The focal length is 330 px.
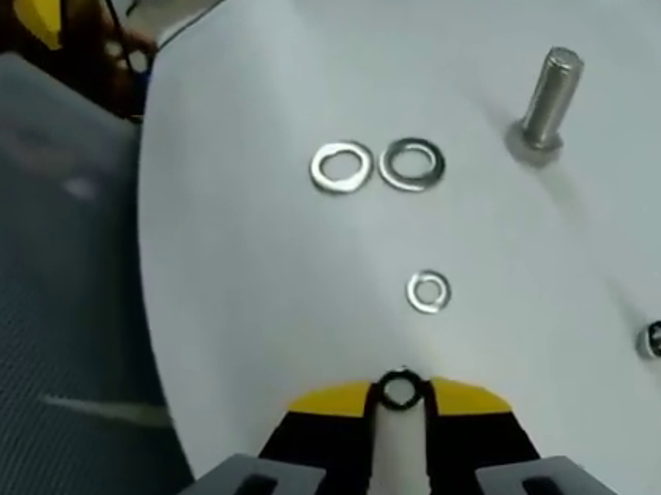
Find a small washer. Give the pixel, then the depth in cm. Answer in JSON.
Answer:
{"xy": [398, 393], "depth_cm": 12.6}

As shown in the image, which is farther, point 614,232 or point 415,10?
point 415,10

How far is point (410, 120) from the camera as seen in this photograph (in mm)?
188

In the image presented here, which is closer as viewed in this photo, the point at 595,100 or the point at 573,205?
the point at 573,205

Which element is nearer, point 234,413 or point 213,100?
point 234,413

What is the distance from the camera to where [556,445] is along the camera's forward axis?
9.9 centimetres

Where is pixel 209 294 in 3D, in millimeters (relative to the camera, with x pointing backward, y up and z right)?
(-166, -24, -64)

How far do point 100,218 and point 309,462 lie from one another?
22.2 cm

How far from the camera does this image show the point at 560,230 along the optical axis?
139mm

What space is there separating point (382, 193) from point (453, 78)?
4.35 inches

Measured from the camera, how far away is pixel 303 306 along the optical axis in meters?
0.152

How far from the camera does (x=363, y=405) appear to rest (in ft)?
0.288

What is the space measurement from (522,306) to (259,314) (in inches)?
4.78

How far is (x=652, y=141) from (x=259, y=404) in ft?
0.981

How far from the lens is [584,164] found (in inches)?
5.97

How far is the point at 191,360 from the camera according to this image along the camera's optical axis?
0.152m

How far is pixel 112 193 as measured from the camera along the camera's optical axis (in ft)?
0.713

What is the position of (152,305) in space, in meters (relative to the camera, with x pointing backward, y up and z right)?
(-0.171, -0.033, -0.103)
